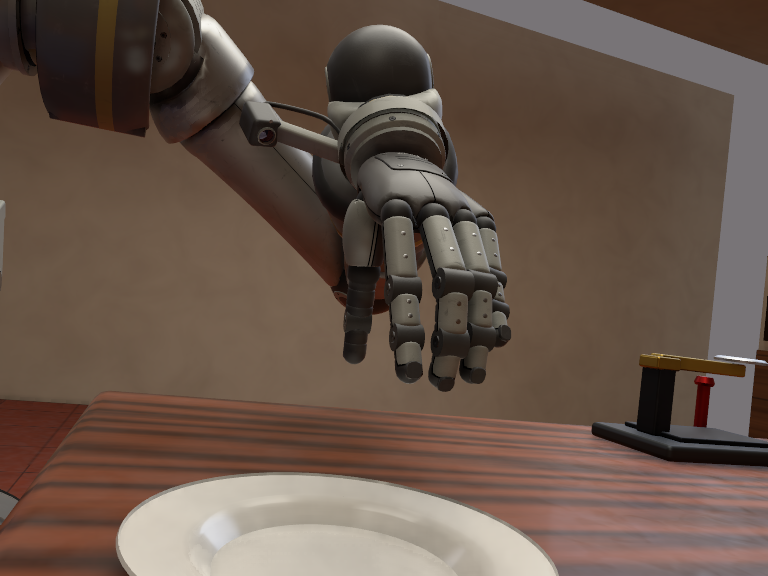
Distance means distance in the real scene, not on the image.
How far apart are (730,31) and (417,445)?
5.66 meters

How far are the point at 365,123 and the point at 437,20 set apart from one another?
526.8cm

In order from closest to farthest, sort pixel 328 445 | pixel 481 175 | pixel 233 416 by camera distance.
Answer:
pixel 328 445 → pixel 233 416 → pixel 481 175

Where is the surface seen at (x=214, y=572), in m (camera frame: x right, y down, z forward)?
(-0.068, 0.114, 0.241)

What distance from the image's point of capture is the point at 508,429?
0.72 metres

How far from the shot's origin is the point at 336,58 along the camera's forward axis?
38.3cm

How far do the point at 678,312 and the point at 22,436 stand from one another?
559.6 centimetres

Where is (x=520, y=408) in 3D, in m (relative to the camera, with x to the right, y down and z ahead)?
(1.216, 1.073, 5.368)

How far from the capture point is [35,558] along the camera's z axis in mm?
244

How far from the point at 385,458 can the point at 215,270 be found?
421.3 centimetres

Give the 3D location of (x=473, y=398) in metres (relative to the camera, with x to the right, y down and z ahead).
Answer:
(0.774, 0.956, 5.214)

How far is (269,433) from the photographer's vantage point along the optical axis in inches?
20.99

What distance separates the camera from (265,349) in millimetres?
4626

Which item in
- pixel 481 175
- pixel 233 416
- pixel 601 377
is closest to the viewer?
pixel 233 416

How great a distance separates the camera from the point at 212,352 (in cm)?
449.7

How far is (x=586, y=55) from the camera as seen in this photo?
18.414 feet

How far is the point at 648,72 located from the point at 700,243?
1.77 metres

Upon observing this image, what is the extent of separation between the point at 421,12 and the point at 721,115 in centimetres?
336.5

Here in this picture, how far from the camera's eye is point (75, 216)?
4.20m

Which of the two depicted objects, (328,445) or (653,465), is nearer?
(328,445)

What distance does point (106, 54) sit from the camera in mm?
446

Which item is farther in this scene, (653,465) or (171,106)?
(653,465)
